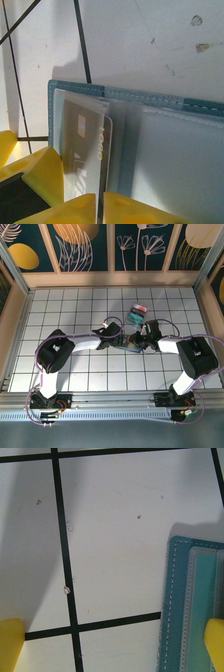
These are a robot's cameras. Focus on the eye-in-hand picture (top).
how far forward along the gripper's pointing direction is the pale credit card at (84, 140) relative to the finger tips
3.4 cm

